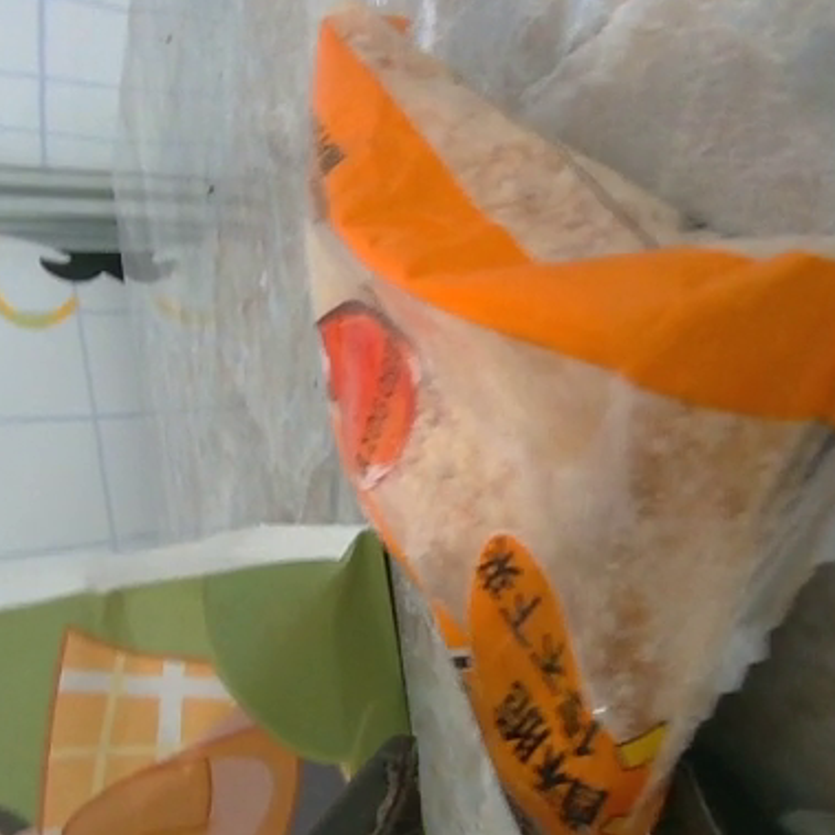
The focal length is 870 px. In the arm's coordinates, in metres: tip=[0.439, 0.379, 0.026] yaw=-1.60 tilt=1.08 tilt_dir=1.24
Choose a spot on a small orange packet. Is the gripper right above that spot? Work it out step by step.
Small orange packet: pixel (560, 468)
Where the gripper would land: (542, 781)
Gap right in the picture ≈ 0.015 m
Gap up in the picture ≈ 0.037 m
Picture right, in the arm's axes = (cos(yaw), sin(yaw)) = (cos(-1.60), sin(-1.60)) = (-0.029, -1.000)
Picture up, in the arm's axes = (-sin(yaw), cos(yaw)) = (1.000, -0.029)
Move = gap right × picture right + gap up × picture up = 0.015 × (-0.029, -1.000) + 0.037 × (1.000, -0.029) = (0.037, -0.016) m
Target = tip + move = (0.439, 0.379) + (0.037, -0.016) = (0.476, 0.363) m
Length of the move = √(0.037² + (-0.016)²) = 0.040 m
Lined up (within 0.02 m)? 0.040 ≥ 0.02, so no
